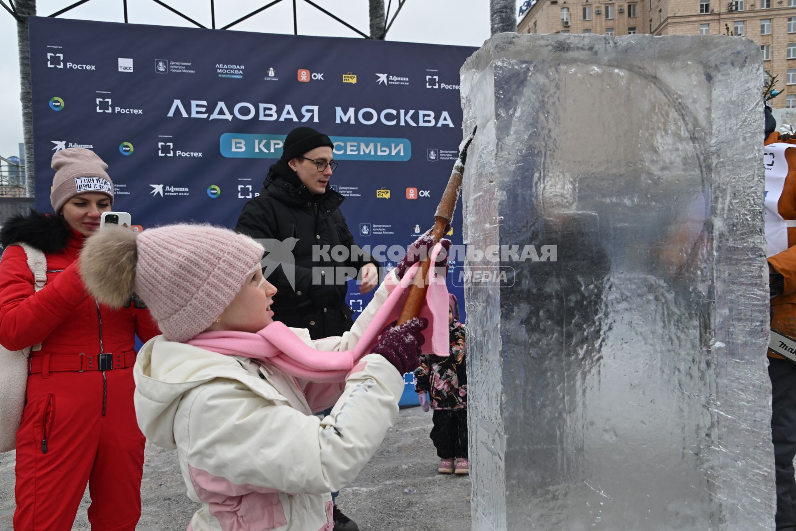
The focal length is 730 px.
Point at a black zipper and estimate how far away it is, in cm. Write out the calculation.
Location: (100, 354)
Edge pixels: (95, 298), (104, 415)
Size in pixels = √((104 − 95)² + (415 − 298)²) = 117 px
Real size ≈ 36.5 cm
Distance from the camera = focal length × real size / size in pixels = 730 × 36.5 / 117 = 227.7 cm
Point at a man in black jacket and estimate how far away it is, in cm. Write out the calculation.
Location: (308, 231)
Edge pixels: (290, 132), (326, 336)
Size in pixels = √((326 − 290)² + (336 − 132)²) = 207 px
Real size ≈ 78.5 cm
Distance from the camera = focal length × real size / size in pixels = 730 × 78.5 / 207 = 276.8 cm
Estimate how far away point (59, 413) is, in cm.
220.0
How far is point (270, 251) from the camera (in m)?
2.70
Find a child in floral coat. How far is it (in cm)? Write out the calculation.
Location: (448, 397)
Edge pixels: (448, 295), (448, 472)
Size in pixels = 472 − 295 = 177 px
Real size ≈ 87.3 cm
Distance from the camera = focal length × real size / size in pixels = 730 × 87.3 / 177 = 360.1 cm
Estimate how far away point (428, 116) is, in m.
4.43
